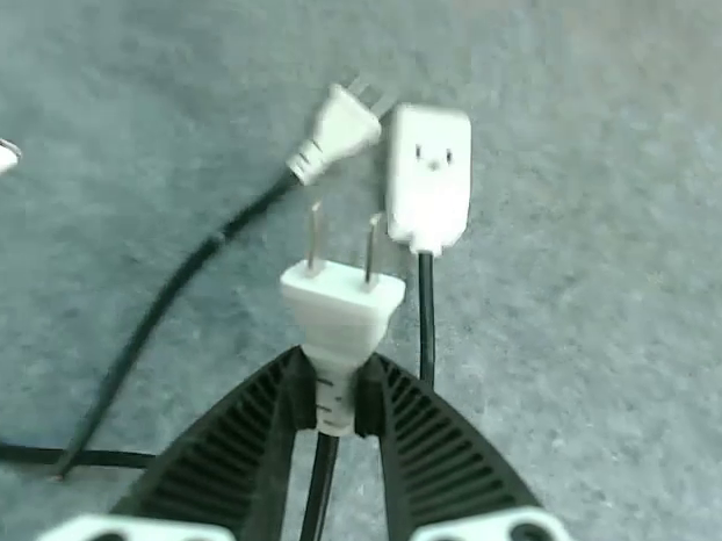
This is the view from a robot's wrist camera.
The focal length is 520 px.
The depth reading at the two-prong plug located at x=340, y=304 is 10.1 cm.
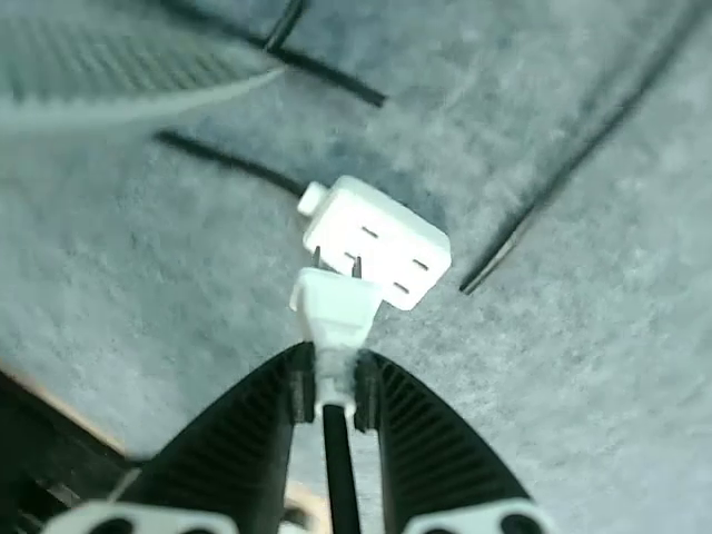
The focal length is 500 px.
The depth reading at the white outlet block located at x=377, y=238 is 17.3 cm.
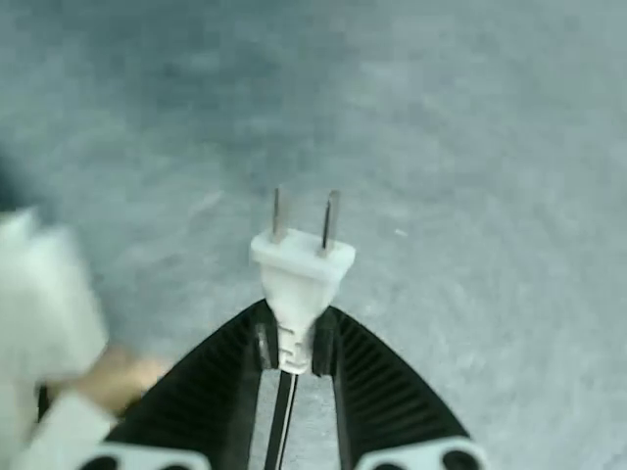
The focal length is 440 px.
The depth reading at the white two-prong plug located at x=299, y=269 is 10.3 cm.
